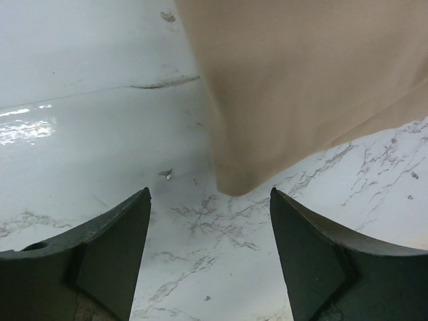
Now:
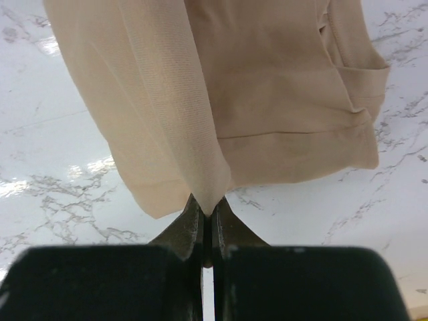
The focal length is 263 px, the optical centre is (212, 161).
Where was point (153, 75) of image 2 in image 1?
moved
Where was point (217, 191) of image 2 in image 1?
moved
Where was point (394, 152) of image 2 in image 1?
[394, 170]
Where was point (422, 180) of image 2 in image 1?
[408, 196]
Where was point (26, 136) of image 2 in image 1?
out of view
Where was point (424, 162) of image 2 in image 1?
[414, 178]
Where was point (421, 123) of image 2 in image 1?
[422, 139]
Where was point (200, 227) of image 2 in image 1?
on the gripper
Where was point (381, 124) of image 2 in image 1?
[392, 140]
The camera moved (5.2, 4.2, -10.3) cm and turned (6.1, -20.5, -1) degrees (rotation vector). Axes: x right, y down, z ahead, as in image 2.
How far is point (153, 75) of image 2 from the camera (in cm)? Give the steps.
In image 1: it moved, so can't triangulate
Depth by eye ~ 10.0 cm
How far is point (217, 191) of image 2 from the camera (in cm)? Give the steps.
In image 1: it moved, so can't triangulate
Depth by eye ~ 11.7 cm
